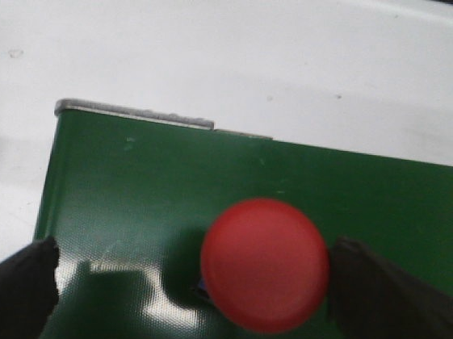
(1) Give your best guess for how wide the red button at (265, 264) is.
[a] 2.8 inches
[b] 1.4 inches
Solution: b
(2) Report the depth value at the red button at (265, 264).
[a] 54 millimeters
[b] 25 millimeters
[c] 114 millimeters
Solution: c
